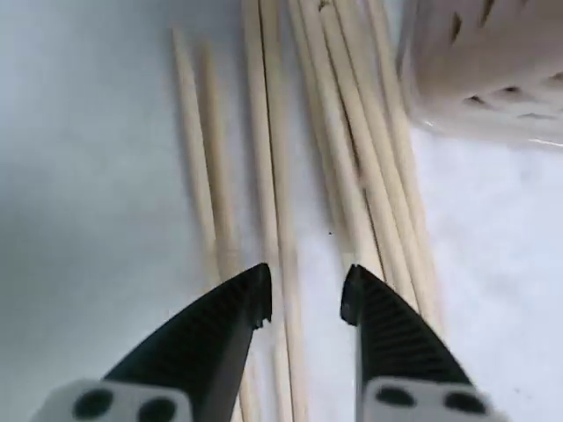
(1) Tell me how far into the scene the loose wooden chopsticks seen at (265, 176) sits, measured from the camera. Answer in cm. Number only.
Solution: 14.1
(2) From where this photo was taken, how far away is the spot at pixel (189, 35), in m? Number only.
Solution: 0.137
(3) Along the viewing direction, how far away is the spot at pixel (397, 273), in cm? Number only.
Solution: 14.3
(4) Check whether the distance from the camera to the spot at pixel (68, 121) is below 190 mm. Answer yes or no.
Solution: yes
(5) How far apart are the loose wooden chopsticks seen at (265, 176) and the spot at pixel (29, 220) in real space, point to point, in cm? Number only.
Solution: 8.4
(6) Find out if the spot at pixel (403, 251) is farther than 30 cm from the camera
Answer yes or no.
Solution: no
